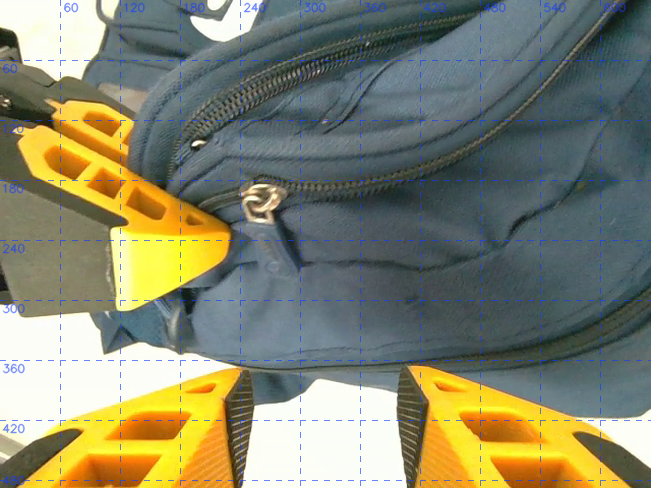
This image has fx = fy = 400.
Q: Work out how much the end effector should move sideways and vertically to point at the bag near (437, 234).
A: 3 cm to the right, then 2 cm up.
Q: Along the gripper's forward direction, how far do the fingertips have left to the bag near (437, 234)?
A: 3 cm.
